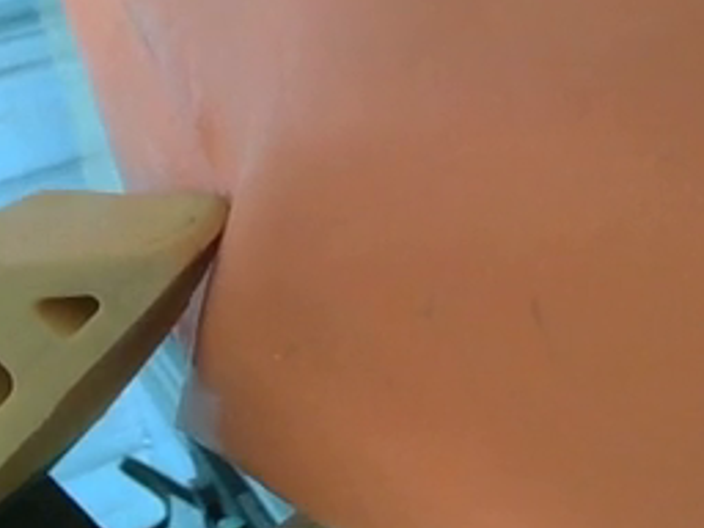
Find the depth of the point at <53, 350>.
roughly 114 millimeters
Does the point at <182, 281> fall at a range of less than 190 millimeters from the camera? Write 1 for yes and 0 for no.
1
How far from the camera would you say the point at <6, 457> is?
roughly 116 millimeters
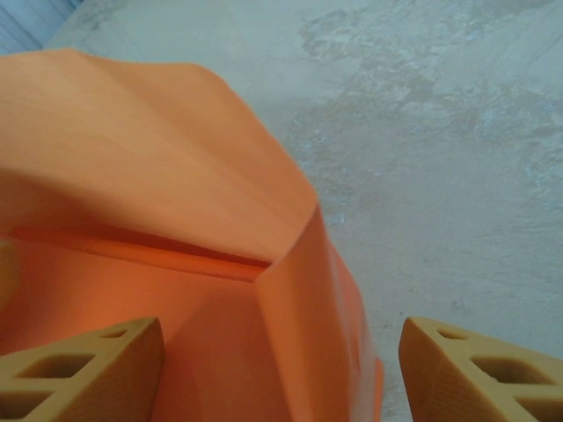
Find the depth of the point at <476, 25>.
roughly 322 millimeters
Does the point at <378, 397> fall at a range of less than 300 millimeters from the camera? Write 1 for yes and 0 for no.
1
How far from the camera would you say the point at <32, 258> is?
roughly 122 millimeters
